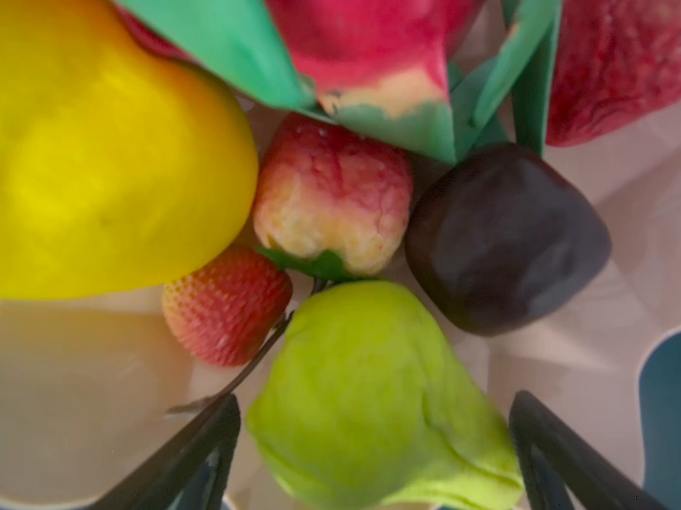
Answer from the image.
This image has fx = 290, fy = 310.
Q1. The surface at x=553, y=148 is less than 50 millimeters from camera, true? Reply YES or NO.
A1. NO

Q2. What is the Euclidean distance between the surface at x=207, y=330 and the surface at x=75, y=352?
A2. Approximately 43 millimeters.

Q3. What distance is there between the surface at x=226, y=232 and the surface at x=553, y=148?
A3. Around 126 millimeters.

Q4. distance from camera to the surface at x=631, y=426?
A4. It's 91 millimeters away.

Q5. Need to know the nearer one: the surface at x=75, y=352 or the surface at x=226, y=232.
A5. Looks like the surface at x=226, y=232.

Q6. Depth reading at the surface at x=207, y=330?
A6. Looks like 101 millimeters.

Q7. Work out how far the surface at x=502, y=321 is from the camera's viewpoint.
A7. It's 86 millimeters away.

